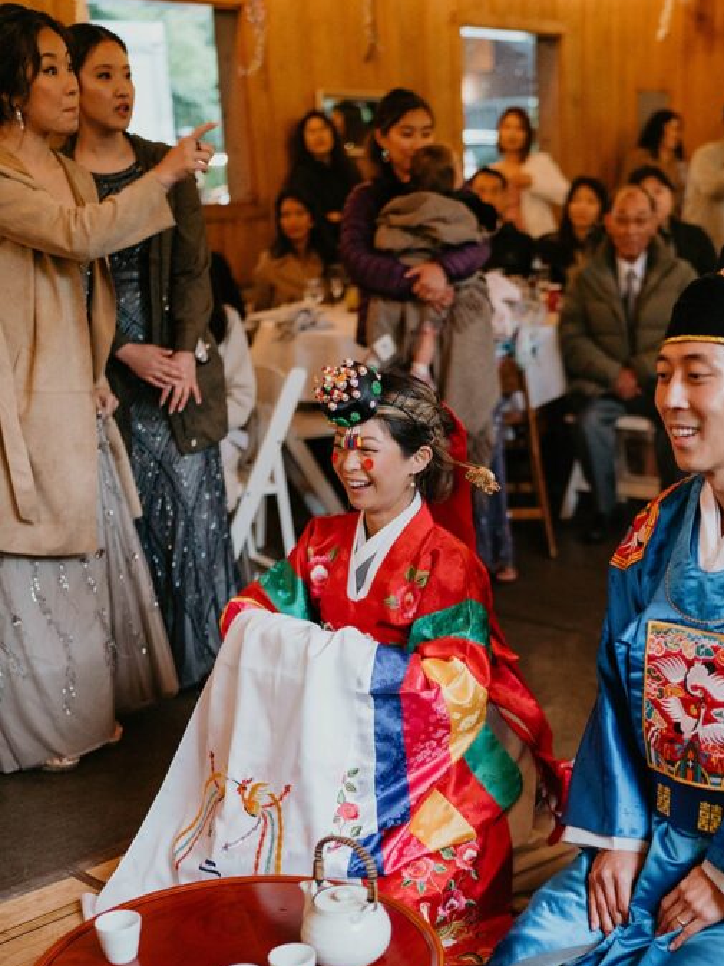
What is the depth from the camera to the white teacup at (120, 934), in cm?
179.7
